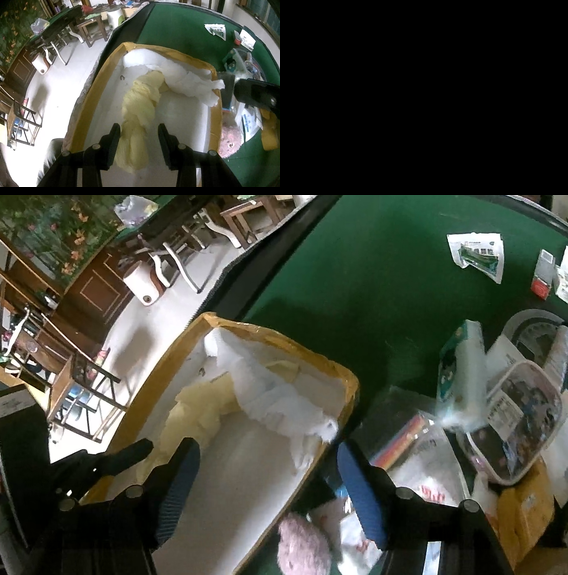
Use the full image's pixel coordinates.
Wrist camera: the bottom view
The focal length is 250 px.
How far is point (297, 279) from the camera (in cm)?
31.2
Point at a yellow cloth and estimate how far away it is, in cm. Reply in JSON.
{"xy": [198, 409], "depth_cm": 21.9}
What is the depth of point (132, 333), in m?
2.089
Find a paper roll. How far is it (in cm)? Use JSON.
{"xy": [142, 283], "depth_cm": 200.6}
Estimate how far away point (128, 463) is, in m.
0.189
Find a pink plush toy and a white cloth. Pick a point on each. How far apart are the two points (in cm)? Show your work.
Pink plush toy: at (303, 552), depth ~ 13.2 cm
White cloth: at (287, 397), depth ~ 19.4 cm
Gap across the image ~ 9.8 cm
Depth gap = 19.4 - 13.2 = 6.2 cm
Straight-line distance = sqrt(gap across the image**2 + depth gap**2) = sqrt(9.8**2 + 6.2**2) = 11.6 cm
